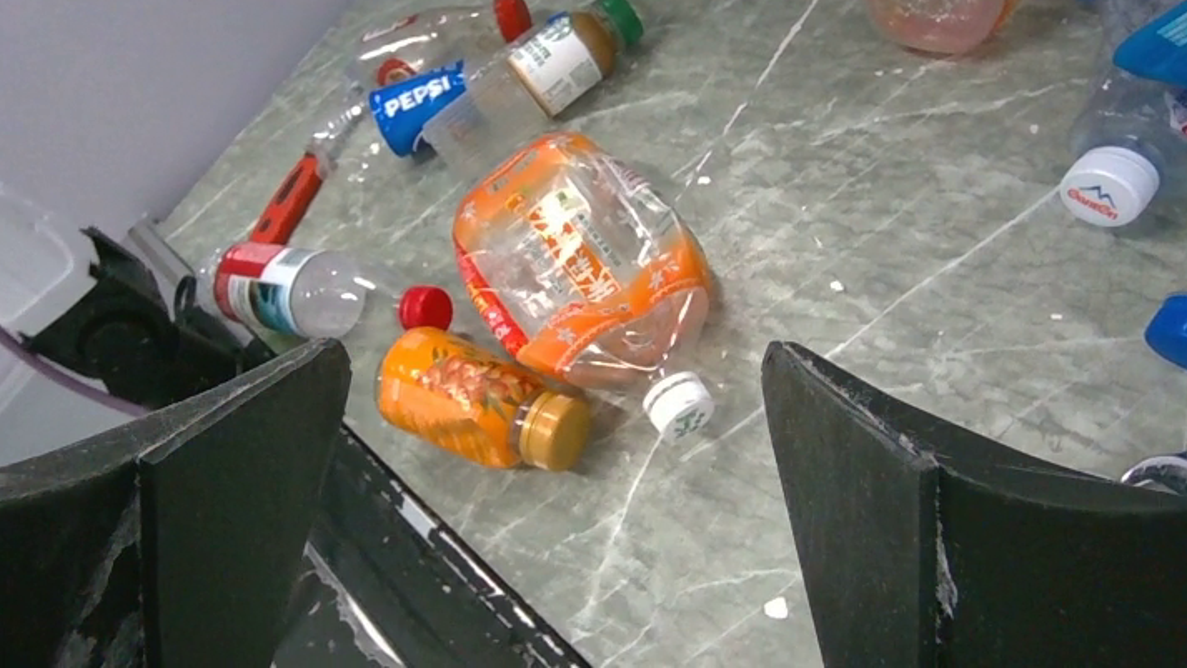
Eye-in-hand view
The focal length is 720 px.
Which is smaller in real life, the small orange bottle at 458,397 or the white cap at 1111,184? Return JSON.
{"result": "white cap"}
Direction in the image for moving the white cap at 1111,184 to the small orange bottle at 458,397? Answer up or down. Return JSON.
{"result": "down"}
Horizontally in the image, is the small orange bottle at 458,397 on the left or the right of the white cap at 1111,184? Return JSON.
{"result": "left"}
